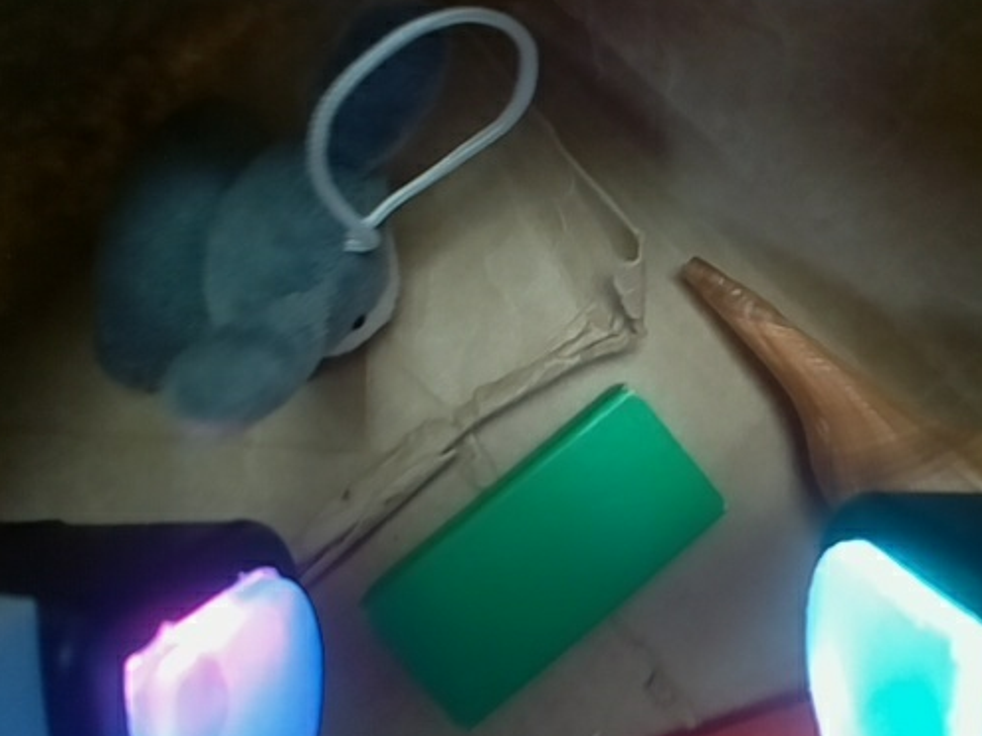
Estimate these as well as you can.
Question: After a quarter turn counterclockwise, is the tan-orange shell below or above the green flat block located at (x=547, y=554)?
Answer: above

Question: Starting above the grey plush toy, does the gripper need to move right in the image to reach the tan-orange shell?
Answer: yes

Question: To get the green flat block located at (x=547, y=554) sliding away from the grey plush toy, which side of it do I hit, right or left, camera view?
Answer: left

Question: If detections are sorted by top-left-origin y in ascending order, which comes first, the grey plush toy or the green flat block located at (x=547, y=554)?
Answer: the grey plush toy

